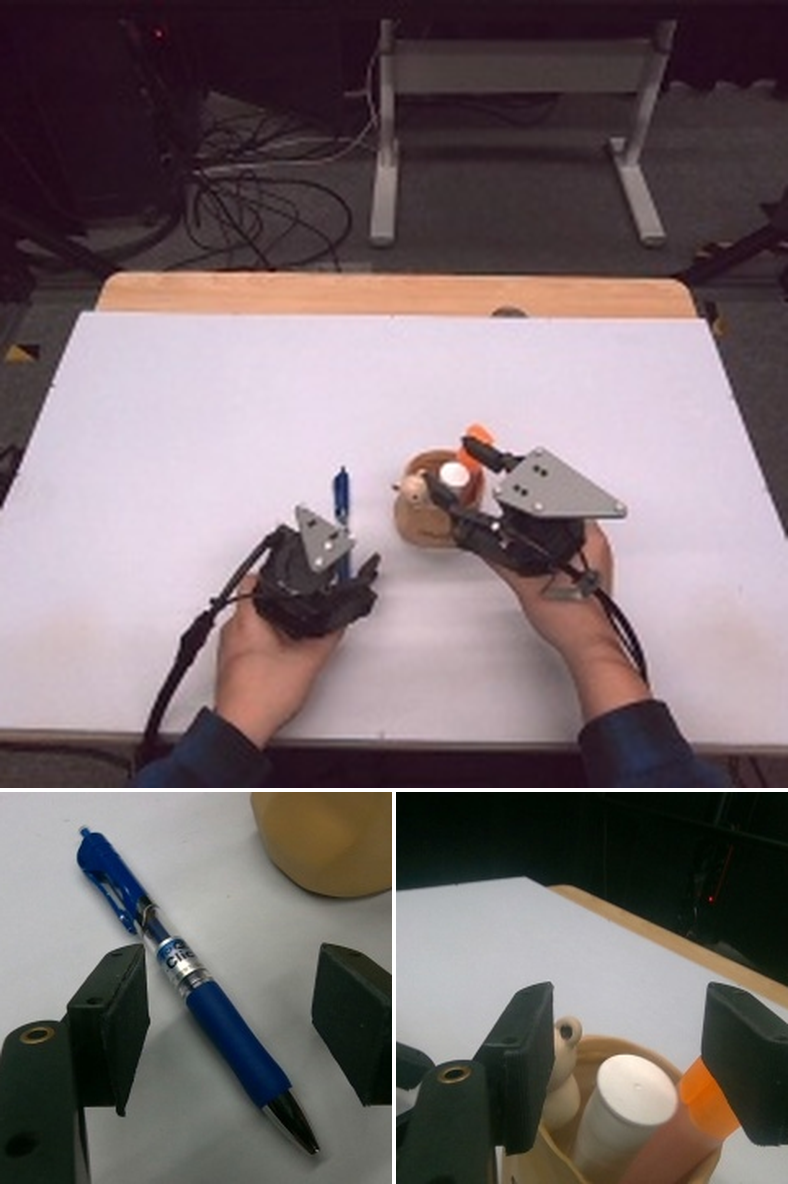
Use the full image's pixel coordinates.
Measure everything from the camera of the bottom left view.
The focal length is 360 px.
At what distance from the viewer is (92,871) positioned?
140 mm

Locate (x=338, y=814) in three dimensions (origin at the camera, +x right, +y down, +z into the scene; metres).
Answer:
(0.043, -0.052, 0.104)

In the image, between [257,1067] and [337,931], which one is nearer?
[257,1067]

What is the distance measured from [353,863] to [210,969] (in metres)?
0.058

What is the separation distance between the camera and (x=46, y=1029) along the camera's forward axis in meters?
0.069

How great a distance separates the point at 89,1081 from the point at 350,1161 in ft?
0.228

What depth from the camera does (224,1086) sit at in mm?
103

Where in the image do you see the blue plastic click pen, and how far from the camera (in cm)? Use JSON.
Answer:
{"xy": [204, 995], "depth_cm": 10.7}

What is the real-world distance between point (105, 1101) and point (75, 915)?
0.292ft

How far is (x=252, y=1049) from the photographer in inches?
3.84

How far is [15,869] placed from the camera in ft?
0.511

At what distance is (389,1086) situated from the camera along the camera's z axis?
0.073 metres

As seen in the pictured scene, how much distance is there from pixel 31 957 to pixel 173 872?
65 mm

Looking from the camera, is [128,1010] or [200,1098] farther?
[200,1098]

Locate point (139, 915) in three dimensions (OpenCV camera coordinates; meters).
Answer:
(-0.020, -0.026, 0.125)

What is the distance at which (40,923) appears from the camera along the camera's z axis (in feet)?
0.457

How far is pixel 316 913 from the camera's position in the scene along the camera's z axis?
13.0cm

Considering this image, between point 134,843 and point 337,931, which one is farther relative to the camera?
point 134,843
